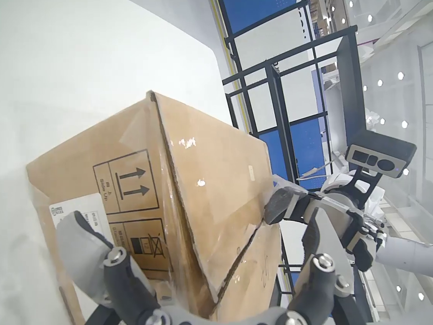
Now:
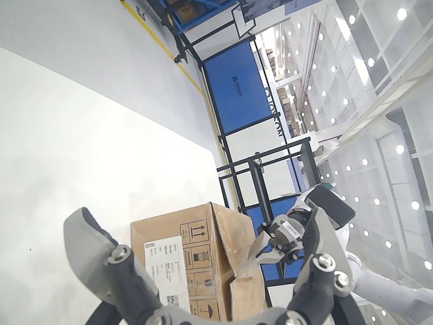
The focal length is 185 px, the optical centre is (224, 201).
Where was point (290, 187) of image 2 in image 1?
[313, 106]
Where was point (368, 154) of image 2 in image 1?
[406, 66]
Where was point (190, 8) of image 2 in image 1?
out of view
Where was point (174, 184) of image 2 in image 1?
hidden
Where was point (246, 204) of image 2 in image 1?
[259, 128]
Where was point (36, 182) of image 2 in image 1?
out of view
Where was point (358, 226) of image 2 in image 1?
hidden
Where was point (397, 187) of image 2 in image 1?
[431, 108]
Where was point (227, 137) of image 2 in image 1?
[236, 39]
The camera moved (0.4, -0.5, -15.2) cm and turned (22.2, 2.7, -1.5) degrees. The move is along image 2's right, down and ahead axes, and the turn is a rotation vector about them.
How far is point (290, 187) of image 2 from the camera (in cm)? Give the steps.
In image 1: (313, 106)
Lens distortion: small
With the camera's turn undone = (313, 106) rotated by (-22.2, -2.7, 1.5) degrees = (295, 188)
Disparity in x = 295 − 290 = 5 px, too small to triangulate
Depth ≈ 308.8 cm
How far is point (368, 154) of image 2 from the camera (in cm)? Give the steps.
In image 1: (406, 66)
Lens distortion: too large to triangulate
Depth ≈ 486.5 cm
